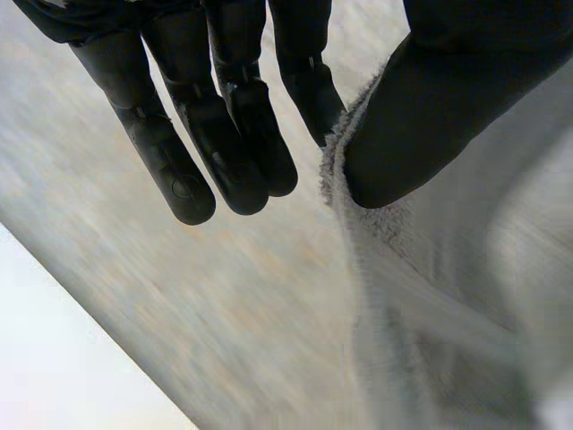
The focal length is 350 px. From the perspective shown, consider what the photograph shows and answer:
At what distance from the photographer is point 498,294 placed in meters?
0.522

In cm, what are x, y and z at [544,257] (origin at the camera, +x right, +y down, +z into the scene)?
(38.5, 5.9, 52.1)

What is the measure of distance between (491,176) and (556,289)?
190 mm

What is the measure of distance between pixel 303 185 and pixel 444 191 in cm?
21.5

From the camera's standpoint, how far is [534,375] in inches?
19.72

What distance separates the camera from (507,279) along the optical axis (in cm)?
52.4

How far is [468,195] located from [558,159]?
144 millimetres

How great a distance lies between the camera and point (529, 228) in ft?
1.727

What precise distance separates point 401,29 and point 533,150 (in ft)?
0.934

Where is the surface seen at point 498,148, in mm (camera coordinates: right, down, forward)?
(327, -108, 541)

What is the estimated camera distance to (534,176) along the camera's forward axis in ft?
1.749

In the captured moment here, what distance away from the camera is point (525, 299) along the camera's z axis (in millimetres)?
519

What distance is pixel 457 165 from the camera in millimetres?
534

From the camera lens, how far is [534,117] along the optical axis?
541mm

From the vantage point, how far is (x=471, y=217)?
53.6cm

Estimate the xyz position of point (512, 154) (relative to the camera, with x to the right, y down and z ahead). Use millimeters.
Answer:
(349, -98, 540)
